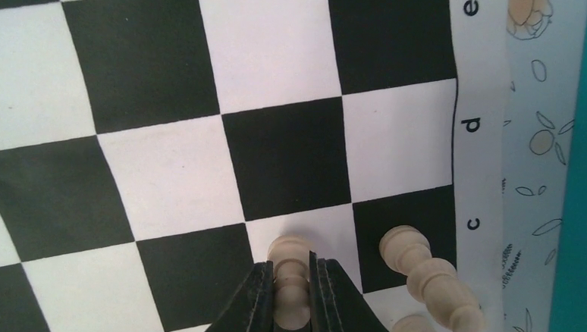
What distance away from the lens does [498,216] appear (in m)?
0.121

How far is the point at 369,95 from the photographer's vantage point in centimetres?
10.4

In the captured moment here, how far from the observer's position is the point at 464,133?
11.1 centimetres

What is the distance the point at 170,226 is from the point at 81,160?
3.4 cm

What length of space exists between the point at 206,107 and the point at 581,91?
12.6 cm

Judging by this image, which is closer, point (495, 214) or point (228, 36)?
point (228, 36)

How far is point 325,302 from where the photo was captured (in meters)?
0.066

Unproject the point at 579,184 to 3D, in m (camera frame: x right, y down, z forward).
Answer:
(0.103, 0.007, 0.117)

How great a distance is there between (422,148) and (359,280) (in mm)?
54

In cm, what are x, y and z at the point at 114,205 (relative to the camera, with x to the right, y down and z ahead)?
(-5.7, 1.3, 10.4)

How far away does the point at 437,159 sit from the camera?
0.368 ft

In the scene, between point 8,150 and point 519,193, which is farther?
point 519,193

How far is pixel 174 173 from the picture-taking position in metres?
0.103

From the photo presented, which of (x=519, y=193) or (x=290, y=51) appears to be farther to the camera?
(x=519, y=193)

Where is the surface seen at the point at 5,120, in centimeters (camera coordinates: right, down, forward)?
(-8.4, -1.3, 9.3)

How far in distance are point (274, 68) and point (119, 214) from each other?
68 mm

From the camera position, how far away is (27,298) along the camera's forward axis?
108mm

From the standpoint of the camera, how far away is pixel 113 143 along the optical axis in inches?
3.87

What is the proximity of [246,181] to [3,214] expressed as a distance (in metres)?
0.077

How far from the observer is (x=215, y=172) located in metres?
0.104

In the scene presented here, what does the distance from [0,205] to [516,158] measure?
173mm
